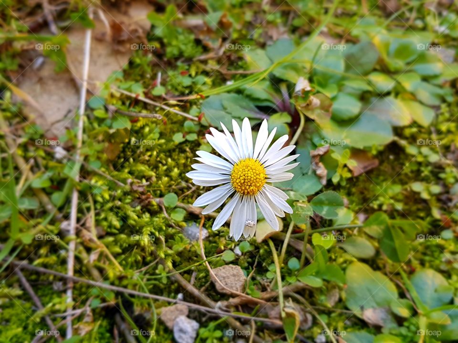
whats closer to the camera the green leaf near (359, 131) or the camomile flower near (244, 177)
The camomile flower.
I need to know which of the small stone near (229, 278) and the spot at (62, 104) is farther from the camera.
The spot at (62, 104).
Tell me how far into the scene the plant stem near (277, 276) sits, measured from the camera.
About 10.7 centimetres.
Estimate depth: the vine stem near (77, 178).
About 13.0 centimetres.
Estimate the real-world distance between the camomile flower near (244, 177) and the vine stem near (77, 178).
About 5.0 centimetres.
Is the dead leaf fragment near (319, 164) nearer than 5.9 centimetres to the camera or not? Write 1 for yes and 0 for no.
0
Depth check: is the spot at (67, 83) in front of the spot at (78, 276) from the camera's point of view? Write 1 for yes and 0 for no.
0
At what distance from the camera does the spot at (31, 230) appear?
About 12.7 centimetres.
